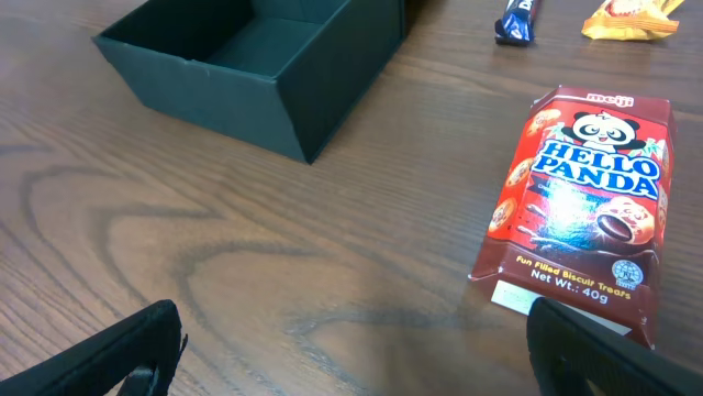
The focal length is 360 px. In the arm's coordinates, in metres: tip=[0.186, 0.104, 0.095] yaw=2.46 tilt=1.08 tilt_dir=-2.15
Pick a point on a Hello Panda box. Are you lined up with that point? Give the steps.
Hello Panda box: at (577, 209)
Going straight down, the gripper lands at: (386, 391)
Error right in the image: about 0.101 m
Error up in the image: about 0.071 m
Image right, in the arm's axes = (cos(yaw), sin(yaw)) = (cos(2.46), sin(2.46)) = (-0.777, 0.630)
Image up, in the arm's axes = (-sin(yaw), cos(yaw)) = (-0.630, -0.777)
Move = error right * image right + error up * image up = 0.101 * (-0.777, 0.630) + 0.071 * (-0.630, -0.777) = (-0.123, 0.008) m
Goal = tip + move = (0.186, 0.104) + (-0.123, 0.008) = (0.063, 0.112) m
Length of the move = sqrt((-0.123)^2 + 0.008^2) = 0.123 m
Lined up (within 0.02 m)? 0.123 >= 0.02, so no
